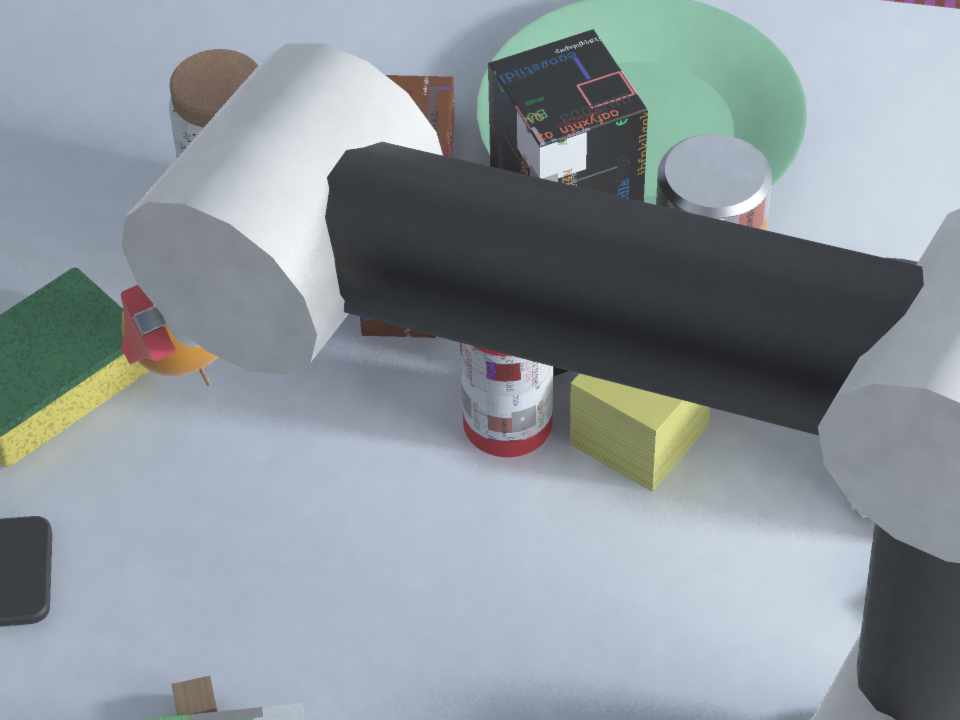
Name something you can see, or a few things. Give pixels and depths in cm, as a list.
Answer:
- block (194,696): 136.2 cm

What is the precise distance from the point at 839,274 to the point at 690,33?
2.198 feet

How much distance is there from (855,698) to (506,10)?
67.0 centimetres

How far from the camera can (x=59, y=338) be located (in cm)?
150.1

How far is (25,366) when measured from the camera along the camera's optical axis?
148.8 centimetres

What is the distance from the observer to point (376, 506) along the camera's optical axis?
146.4 centimetres

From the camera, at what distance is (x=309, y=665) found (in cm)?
139.8

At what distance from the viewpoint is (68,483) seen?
1.479 metres

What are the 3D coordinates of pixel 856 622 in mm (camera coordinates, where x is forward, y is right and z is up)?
(1409, 210, -146)

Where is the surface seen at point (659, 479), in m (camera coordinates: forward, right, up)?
(1.467, 0.104, -0.069)

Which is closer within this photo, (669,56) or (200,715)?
(200,715)

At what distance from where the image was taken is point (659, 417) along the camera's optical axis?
1427 mm

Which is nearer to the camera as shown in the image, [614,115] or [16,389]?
[614,115]

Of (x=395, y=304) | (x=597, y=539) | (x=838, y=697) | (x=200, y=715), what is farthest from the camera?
(x=597, y=539)

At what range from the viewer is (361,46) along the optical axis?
170.2cm

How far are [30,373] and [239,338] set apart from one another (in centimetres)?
36.9

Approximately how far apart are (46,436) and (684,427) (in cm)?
37.5

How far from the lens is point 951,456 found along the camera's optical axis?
39.33 inches
